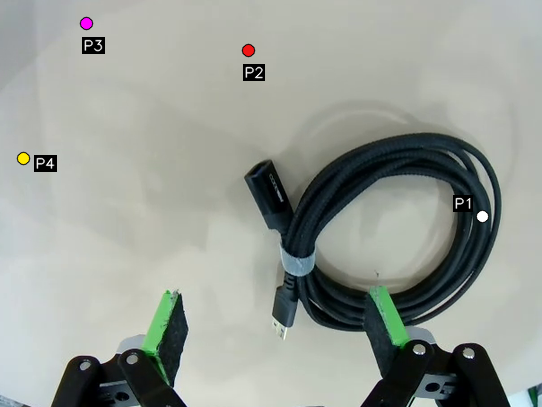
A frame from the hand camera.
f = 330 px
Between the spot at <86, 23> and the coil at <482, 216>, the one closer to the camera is the spot at <86, 23>.
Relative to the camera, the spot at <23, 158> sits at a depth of 15 cm.
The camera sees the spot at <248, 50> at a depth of 14 cm.
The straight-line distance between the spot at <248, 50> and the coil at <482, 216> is 15 cm.
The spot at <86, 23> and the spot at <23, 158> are 9 cm apart.
